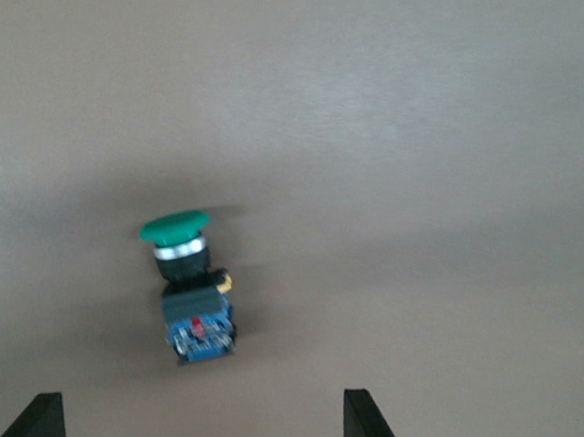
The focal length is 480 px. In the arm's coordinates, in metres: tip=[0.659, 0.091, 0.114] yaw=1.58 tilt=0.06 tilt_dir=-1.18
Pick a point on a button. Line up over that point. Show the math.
Button: pixel (192, 287)
Going straight down, the gripper lands at: (224, 309)
Gap right in the picture ≈ -0.017 m
Gap up in the picture ≈ 0.012 m
Picture right, in the arm's axes = (cos(yaw), sin(yaw)) = (cos(1.58), sin(1.58)) = (-0.009, 1.000)
Picture up, in the arm's axes = (-sin(yaw), cos(yaw)) = (-1.000, -0.009)
Move = gap right × picture right + gap up × picture up = -0.017 × (-0.009, 1.000) + 0.012 × (-1.000, -0.009) = (-0.012, -0.017) m
Goal = tip + move = (0.659, 0.091) + (-0.012, -0.017) = (0.647, 0.074) m
Distance to move = √((-0.012)² + (-0.017)²) = 0.021 m
Already lined up (within 0.02 m)? 0.021 ≥ 0.02, so no
